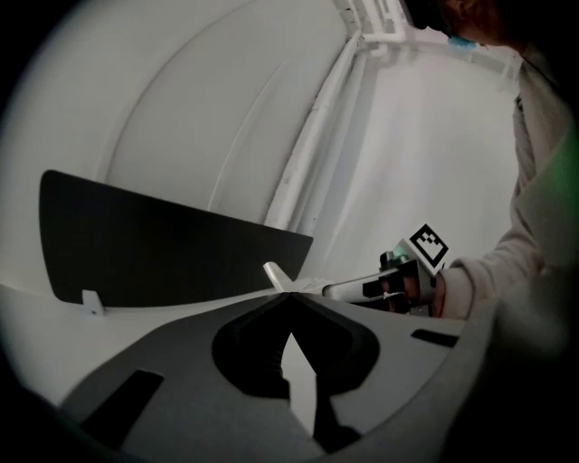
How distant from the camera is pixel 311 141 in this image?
462mm

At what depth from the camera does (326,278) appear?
2.803 feet

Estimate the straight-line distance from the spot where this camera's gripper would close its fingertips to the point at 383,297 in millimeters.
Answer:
127

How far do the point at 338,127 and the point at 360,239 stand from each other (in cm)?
65.4

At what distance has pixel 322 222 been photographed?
0.898m

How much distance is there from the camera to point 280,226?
488 mm

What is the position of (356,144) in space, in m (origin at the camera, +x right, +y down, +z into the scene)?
(0.467, -0.606, 0.809)

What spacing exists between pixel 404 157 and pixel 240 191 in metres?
0.954

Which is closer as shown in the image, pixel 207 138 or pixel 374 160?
pixel 207 138

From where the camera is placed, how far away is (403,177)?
64.2 centimetres

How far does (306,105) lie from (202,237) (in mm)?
664

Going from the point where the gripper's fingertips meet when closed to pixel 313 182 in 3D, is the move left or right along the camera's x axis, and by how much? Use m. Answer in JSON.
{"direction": "right", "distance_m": 0.107}

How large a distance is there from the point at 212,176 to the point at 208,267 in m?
0.242

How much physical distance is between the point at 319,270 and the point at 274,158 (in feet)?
2.370

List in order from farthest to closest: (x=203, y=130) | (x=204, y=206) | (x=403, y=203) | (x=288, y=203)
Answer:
1. (x=403, y=203)
2. (x=288, y=203)
3. (x=204, y=206)
4. (x=203, y=130)

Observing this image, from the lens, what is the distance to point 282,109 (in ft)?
1.351

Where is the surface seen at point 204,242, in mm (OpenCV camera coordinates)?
(-181, 26, 259)

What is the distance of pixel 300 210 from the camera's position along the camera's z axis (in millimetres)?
646

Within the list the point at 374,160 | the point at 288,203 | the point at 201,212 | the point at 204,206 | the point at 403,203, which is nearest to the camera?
the point at 201,212

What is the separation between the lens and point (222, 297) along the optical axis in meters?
0.347

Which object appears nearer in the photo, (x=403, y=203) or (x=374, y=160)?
(x=403, y=203)

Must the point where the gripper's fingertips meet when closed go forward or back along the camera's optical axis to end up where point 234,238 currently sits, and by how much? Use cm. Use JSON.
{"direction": "forward", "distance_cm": 20.6}

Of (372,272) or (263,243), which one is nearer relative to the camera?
(263,243)

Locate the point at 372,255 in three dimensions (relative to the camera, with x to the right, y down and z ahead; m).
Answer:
(0.476, 0.146, 0.717)

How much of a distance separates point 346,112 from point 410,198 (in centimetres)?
62.4

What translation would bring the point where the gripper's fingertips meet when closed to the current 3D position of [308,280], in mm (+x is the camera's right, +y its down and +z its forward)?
(95, 238, 649)

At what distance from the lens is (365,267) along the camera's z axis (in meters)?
0.732
